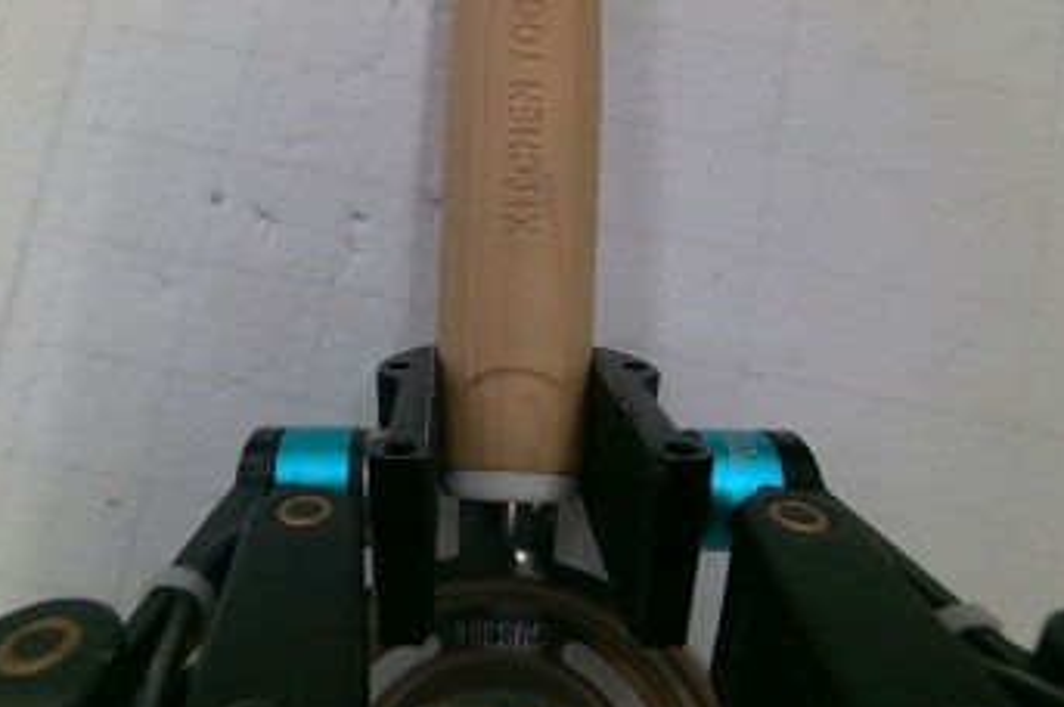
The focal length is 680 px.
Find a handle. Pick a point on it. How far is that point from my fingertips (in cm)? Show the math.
Where the fingertips would meet: pixel (504, 416), depth ≈ 11.4 cm
Handle: pixel (519, 218), depth ≈ 8.6 cm
Forward = object depth − fingertip depth = 8.6 − 11.4 = -2.8 cm
Right of the fingertips ≈ 0.0 cm
Down from the fingertips ≈ -2.7 cm
Total distance = √(forward² + right² + down²) = √((-2.8)² + 0.0² + (-2.7)²) = 3.9 cm
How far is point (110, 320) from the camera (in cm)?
11.6
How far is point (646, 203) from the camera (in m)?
0.118
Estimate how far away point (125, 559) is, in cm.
11.2
